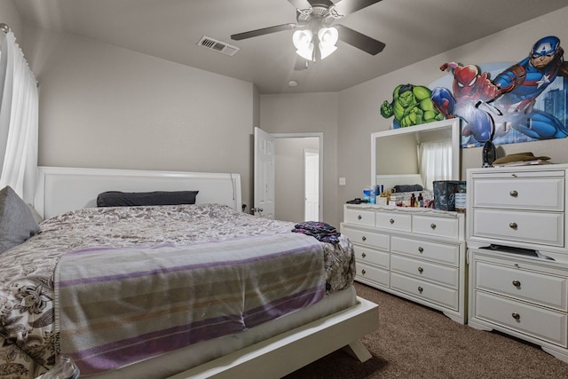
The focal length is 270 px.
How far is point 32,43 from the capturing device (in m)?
2.56

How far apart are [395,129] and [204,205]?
2476 mm

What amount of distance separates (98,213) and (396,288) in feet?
9.62

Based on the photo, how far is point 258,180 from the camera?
3.72 metres

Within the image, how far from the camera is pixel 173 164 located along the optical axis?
3.29 metres

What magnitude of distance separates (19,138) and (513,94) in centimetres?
406

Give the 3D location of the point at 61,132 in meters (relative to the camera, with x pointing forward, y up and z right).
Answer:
(2.69, 0.56, -2.20)

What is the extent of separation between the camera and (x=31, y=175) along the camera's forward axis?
234 cm

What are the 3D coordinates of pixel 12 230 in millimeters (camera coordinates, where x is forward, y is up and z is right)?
(1437, -216, -1432)

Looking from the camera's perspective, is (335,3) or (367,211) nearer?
(335,3)

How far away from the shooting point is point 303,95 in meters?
4.25

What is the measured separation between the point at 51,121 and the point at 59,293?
251 cm

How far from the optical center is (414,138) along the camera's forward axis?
3162 millimetres

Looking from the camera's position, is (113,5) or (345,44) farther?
(345,44)

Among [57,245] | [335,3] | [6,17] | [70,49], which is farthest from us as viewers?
[70,49]

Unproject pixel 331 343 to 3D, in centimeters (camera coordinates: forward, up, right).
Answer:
(152, -86, 27)

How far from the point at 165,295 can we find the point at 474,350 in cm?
209

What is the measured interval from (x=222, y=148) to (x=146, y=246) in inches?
94.9

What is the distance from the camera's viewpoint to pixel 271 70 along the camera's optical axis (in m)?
3.44

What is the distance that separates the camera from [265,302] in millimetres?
1332

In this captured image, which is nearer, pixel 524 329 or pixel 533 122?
pixel 524 329

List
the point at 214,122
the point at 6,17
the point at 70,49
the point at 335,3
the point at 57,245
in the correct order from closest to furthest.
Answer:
the point at 57,245
the point at 335,3
the point at 6,17
the point at 70,49
the point at 214,122

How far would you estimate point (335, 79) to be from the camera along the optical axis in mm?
3699
